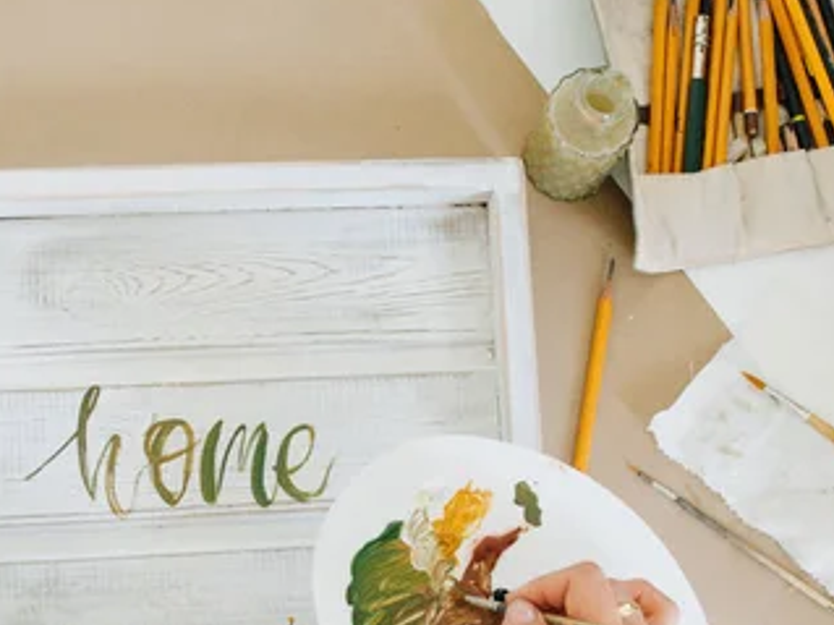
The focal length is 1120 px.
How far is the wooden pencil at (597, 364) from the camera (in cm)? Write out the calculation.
Edge pixels: (613, 257), (578, 470)
Actual span parallel to the image plane ≈ 15.8 cm
Span in the image = sqrt((613 - 578)^2 + (470 - 257)^2) = 216 px
Distance = focal length * actual span / span in the image = 1120 * 15.8 / 216 = 81.9 cm
